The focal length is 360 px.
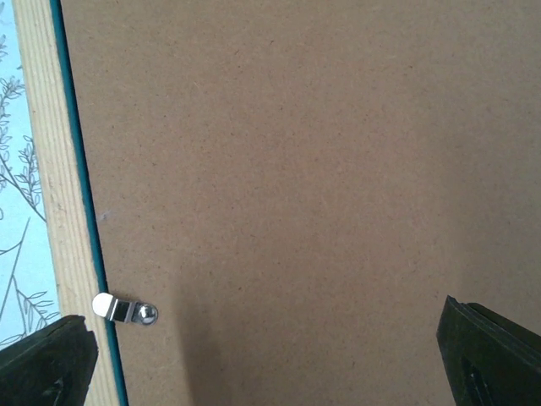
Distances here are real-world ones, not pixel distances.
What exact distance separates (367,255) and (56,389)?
116mm

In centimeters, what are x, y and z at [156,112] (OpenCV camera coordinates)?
(-4.9, -3.9, 15.4)

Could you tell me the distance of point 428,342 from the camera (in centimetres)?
14.9

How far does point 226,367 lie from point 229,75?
122mm

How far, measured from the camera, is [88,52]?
0.155 m

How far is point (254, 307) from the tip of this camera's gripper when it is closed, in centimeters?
5.3

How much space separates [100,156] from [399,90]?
0.132 m

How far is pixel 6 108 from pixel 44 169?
32 millimetres

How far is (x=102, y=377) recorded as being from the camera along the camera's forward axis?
14.0 centimetres

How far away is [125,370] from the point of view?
141 millimetres

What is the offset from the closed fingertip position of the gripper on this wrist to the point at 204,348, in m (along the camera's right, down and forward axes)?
(-0.025, 0.024, 0.049)

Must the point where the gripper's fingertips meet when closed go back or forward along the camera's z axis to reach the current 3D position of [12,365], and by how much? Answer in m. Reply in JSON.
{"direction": "back", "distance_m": 0.033}

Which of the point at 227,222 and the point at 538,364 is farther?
the point at 227,222

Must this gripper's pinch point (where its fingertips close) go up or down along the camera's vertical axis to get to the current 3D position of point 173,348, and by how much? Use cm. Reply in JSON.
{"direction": "down", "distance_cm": 2.3}

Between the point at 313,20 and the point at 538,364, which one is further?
the point at 313,20

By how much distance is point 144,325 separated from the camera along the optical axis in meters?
0.144

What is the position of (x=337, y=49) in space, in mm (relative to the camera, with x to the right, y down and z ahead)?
(29, -68, 161)

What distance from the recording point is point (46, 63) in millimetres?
153

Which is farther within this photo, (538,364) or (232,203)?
(232,203)

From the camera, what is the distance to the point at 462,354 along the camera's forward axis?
8.7 centimetres

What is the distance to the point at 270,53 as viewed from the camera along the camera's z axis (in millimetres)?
159

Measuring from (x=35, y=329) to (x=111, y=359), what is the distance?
0.111ft

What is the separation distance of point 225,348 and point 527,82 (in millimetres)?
174

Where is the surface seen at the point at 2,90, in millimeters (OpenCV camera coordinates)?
(-116, -49, 152)

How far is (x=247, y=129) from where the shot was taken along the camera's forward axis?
0.155 meters
